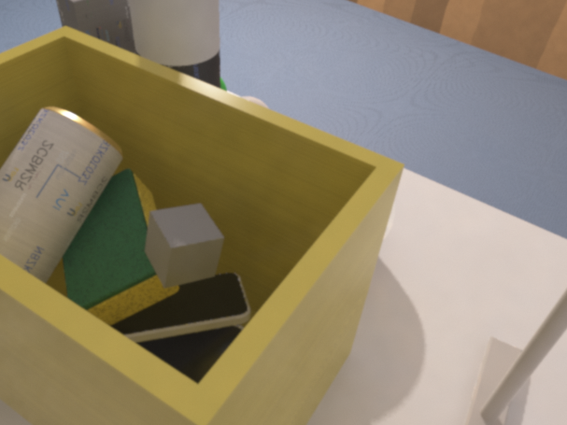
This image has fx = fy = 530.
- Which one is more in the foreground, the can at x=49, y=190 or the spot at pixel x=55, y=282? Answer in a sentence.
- The can at x=49, y=190 is in front.
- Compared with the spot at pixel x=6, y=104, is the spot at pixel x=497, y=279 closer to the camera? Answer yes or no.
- no
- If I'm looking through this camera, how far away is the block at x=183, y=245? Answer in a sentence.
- The block at x=183, y=245 sits about 32.8 centimetres away.
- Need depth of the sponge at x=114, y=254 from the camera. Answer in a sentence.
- I'd estimate 37.4 centimetres.
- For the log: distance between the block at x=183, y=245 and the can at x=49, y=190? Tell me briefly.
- Around 10.6 centimetres.
